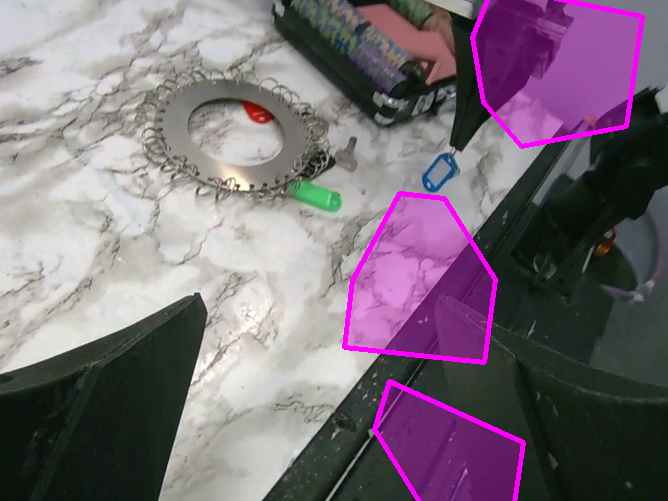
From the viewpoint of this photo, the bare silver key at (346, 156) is 409 mm away.
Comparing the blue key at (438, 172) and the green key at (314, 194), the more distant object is the blue key.
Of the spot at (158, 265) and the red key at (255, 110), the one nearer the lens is the spot at (158, 265).
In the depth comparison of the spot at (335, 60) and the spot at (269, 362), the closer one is the spot at (269, 362).
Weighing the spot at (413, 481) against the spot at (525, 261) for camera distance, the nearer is the spot at (413, 481).
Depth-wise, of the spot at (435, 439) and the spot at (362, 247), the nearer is the spot at (435, 439).
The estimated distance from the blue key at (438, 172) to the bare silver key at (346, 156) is 106 mm.
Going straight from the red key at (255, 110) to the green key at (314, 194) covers 112 mm.
